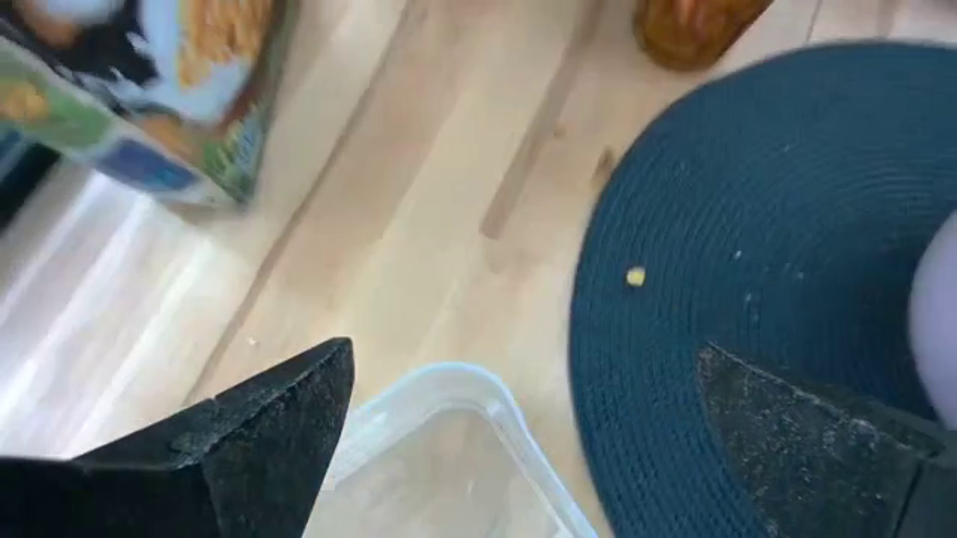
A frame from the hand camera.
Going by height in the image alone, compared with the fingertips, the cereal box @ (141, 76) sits higher.
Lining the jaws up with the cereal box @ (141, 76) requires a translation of 13.8 centimeters to the left and 6.3 centimeters up.
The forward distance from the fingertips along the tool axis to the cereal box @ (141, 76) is 9.6 centimeters.
